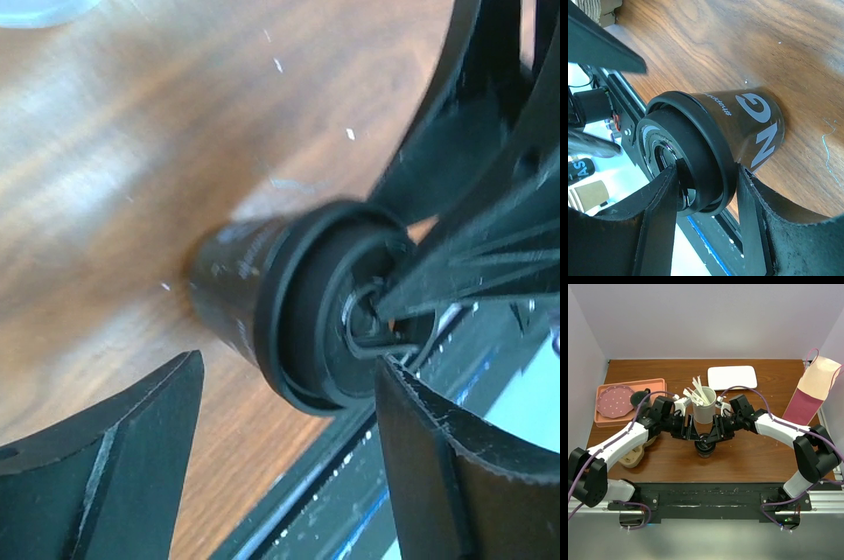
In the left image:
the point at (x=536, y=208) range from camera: 141 millimeters
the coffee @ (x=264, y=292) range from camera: 159 millimeters
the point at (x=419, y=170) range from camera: 181 millimeters
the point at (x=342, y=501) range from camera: 338 millimeters
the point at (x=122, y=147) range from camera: 216 millimeters
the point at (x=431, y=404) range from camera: 95 millimeters
